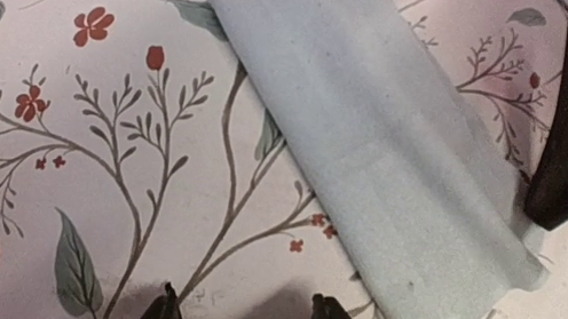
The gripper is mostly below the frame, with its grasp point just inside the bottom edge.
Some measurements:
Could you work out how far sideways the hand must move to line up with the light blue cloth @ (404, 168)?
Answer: Right 4.8 cm
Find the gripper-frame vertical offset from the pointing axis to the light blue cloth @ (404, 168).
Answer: Up 2.5 cm
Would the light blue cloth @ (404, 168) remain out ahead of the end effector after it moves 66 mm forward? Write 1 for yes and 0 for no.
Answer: 0
